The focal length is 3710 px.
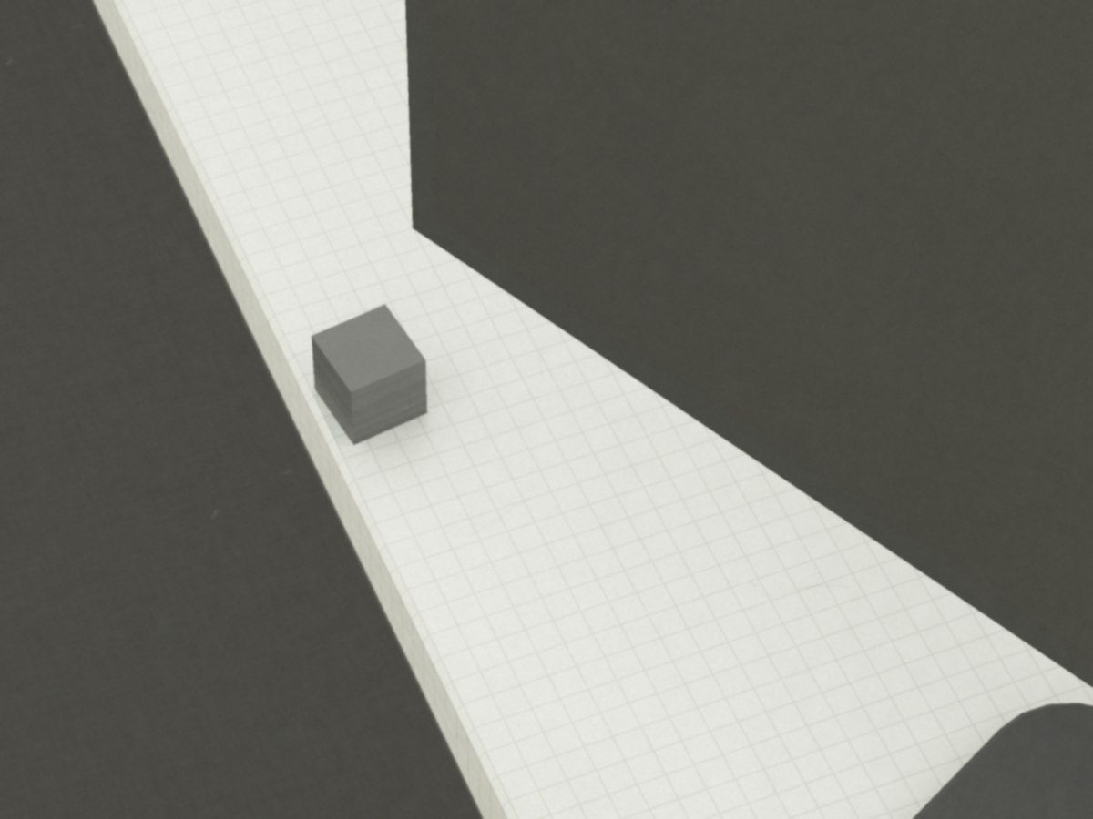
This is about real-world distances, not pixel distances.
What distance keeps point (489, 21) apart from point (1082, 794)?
279mm

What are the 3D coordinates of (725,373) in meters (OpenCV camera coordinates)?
(0.041, -0.008, 0.841)

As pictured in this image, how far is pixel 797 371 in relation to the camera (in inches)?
32.30

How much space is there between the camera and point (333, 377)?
1038mm

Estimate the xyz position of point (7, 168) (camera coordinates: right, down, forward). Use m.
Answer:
(-0.300, -0.134, 2.067)

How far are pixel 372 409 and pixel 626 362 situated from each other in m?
0.18

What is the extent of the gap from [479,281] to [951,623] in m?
0.18

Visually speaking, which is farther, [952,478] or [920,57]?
[952,478]

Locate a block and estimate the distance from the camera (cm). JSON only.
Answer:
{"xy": [369, 374], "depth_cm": 103.3}

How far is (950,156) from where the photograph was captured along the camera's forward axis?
73.5 centimetres

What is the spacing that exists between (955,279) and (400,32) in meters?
0.42

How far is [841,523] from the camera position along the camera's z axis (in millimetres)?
1031

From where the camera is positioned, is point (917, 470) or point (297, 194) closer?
point (917, 470)

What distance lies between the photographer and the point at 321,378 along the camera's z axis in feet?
3.44

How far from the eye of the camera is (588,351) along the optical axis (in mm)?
1070

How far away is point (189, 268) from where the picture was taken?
2.02m

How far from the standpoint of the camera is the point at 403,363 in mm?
1036

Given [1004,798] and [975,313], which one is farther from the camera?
[1004,798]
